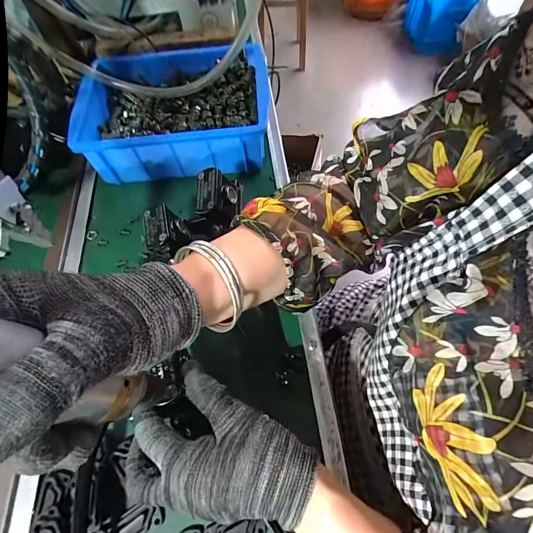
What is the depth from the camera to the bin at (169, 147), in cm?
46.5
